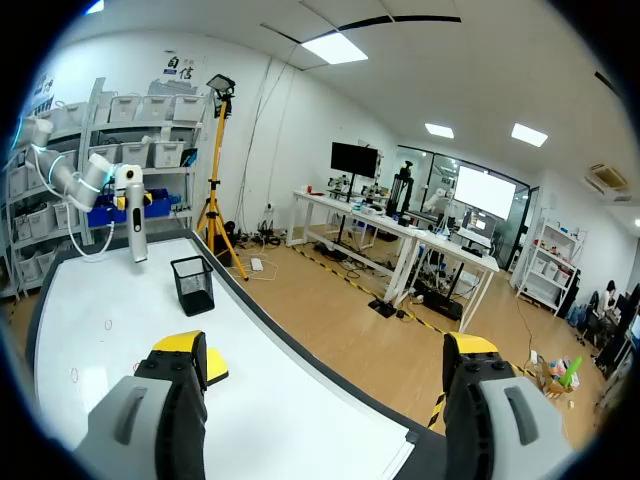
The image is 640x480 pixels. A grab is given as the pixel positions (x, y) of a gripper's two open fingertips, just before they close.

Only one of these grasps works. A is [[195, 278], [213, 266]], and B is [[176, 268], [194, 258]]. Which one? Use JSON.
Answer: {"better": "A", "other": "misses"}

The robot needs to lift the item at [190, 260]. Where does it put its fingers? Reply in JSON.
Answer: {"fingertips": [[173, 285], [213, 277]]}

